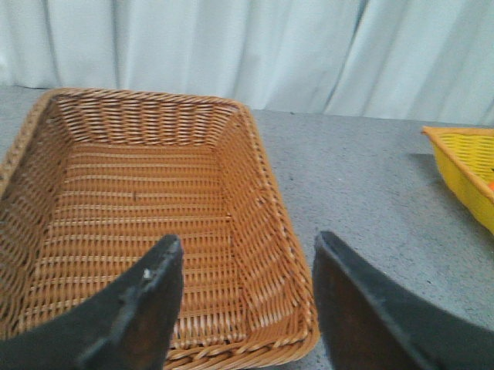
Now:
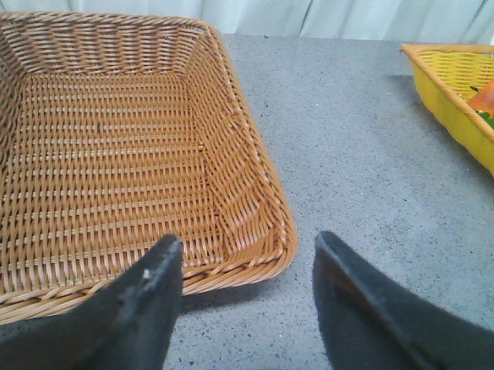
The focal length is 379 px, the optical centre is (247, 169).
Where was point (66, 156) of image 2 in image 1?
[103, 222]
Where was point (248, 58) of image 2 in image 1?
[274, 133]
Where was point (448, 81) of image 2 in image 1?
[469, 162]
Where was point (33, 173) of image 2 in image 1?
[71, 237]
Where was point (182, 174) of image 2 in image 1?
[209, 244]
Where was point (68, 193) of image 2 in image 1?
[102, 258]
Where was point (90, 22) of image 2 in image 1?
[137, 99]
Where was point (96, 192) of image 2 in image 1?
[127, 259]
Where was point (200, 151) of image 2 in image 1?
[227, 222]
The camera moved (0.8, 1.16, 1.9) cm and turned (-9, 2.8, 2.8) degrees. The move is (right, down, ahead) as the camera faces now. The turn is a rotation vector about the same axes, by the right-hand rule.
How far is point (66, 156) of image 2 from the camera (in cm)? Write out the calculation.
In image 1: (103, 222)
Lens distortion: small
With the camera's turn undone = (103, 222) rotated by (9, -2.8, -2.8) degrees = (84, 170)
Parallax in x = 84 − 66 = 18 px
Pixels from centre = 84 − 247 = -163 px
Depth = (focal length × move right − pixels from centre × move ahead) / parallax = (379 × 0.8 − (-163) × 1.9) / 18 = (303.2 − (-309.7)) / 18 = 612.9 / 18 = 34.0 cm
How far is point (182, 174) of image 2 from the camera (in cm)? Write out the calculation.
In image 1: (209, 244)
Lens distortion: small
With the camera's turn undone = (209, 244) rotated by (9, -2.8, -2.8) degrees = (193, 186)
Parallax in y = 186 − 174 = 12 px
Pixels from centre = 186 − 169 = 17 px
Depth = (focal length × move down − pixels from centre × move ahead) / parallax = (379 × 1.16 − 17 × 1.9) / 12 = (439.64 − 32.3) / 12 = 407.34 / 12 = 33.9 cm
